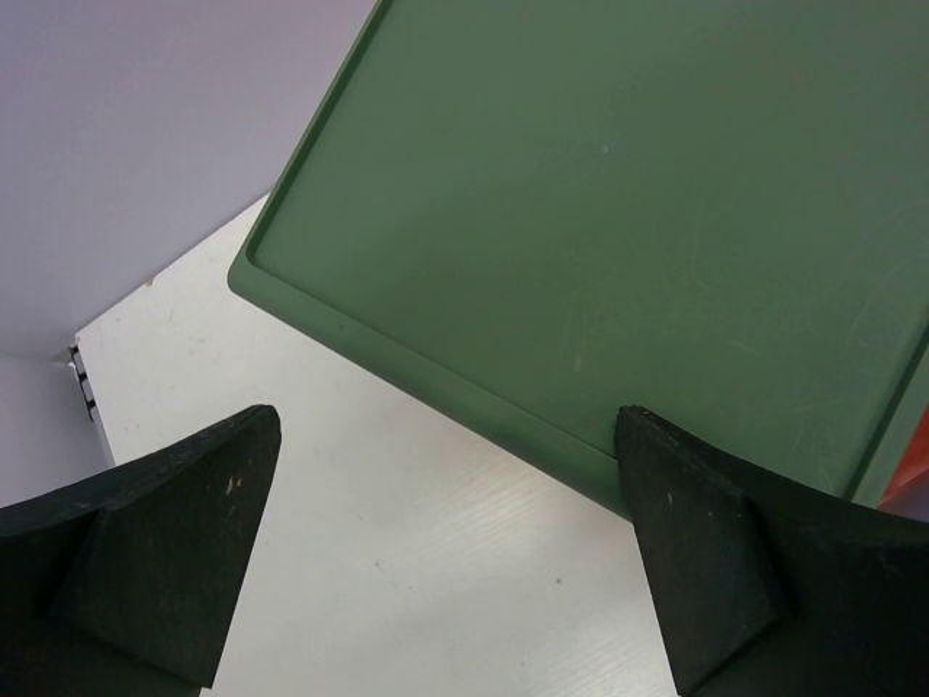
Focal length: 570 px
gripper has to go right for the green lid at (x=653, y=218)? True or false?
true
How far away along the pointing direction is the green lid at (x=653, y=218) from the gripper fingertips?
The forward distance from the fingertips along the tool axis to the green lid at (x=653, y=218) is 5 cm.
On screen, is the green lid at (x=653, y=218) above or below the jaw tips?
In the image, the green lid at (x=653, y=218) is above the jaw tips.
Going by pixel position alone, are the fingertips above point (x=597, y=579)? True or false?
True.
